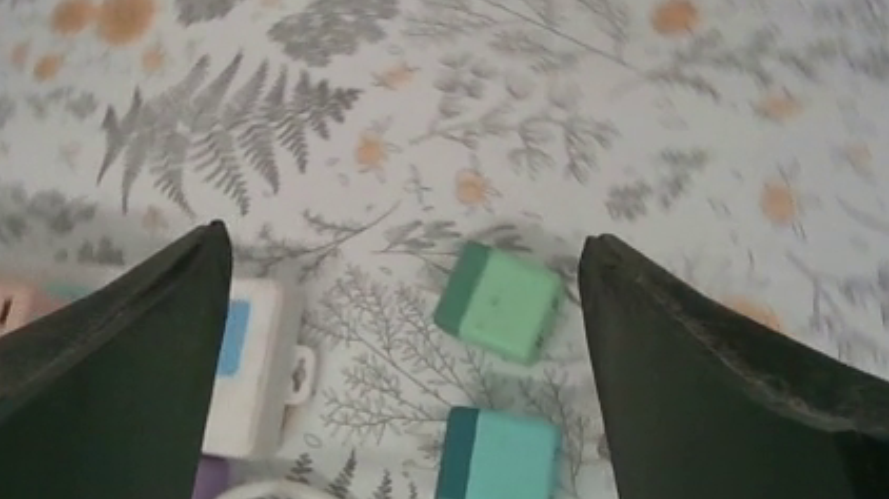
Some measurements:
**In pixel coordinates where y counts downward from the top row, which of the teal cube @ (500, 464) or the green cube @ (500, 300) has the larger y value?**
the teal cube

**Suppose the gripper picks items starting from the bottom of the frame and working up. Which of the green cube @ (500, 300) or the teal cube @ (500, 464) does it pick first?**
the teal cube

